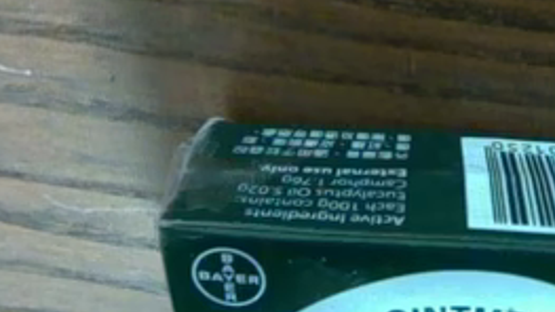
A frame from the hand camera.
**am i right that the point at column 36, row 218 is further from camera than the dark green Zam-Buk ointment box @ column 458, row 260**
Yes

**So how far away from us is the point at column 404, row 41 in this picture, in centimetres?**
Around 8.3 cm

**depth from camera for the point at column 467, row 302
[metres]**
Around 0.067 m

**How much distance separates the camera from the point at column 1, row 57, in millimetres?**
Around 97 mm

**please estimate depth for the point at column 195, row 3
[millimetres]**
Around 87 mm

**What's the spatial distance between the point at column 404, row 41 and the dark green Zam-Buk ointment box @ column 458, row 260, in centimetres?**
Around 3.1 cm

